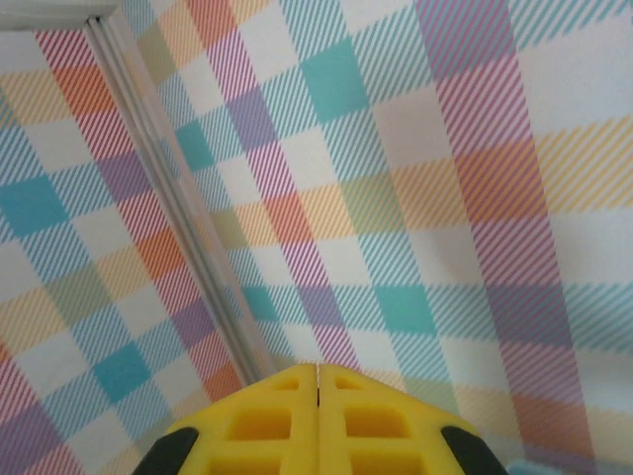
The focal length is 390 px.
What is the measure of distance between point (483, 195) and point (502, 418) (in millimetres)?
349

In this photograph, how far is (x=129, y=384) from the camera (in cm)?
75.6

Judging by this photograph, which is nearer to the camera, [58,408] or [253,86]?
[253,86]

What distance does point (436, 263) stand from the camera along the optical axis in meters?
0.538

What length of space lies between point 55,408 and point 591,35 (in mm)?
900

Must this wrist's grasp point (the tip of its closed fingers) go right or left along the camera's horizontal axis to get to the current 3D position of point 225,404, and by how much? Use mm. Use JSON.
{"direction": "left", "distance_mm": 18}

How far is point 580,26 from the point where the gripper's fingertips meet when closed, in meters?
0.420

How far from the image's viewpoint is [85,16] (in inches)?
28.40

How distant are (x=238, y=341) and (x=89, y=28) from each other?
0.726 m

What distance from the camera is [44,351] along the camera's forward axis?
66.0cm

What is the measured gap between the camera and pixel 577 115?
37.7cm

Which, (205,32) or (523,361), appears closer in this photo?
(523,361)

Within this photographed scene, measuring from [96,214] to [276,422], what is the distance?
786 millimetres

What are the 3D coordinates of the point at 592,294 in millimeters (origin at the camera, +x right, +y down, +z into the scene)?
(317, 63, 434)

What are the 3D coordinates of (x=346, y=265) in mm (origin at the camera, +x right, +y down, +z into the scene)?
(57, 44, 641)

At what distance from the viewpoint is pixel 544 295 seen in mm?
467

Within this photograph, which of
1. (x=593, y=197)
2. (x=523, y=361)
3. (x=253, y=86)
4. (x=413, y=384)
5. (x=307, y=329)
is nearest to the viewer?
(x=593, y=197)

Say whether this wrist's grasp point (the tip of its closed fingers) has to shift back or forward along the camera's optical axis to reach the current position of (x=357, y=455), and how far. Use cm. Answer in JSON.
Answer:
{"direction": "back", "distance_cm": 3.4}

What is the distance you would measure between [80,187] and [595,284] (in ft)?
2.689

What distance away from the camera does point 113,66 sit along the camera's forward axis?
761 mm

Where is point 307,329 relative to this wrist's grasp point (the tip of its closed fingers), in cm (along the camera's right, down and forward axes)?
(-1.1, 14.5, 68.3)

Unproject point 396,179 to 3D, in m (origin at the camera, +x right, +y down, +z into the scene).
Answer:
(0.114, -0.080, 0.524)

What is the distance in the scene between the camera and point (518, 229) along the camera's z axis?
0.454 meters

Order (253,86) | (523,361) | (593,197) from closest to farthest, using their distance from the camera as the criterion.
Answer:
(593,197) → (523,361) → (253,86)

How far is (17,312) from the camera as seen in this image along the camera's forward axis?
2.091 feet

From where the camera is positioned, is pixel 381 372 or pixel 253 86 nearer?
pixel 253 86

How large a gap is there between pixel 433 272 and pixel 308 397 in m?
0.504
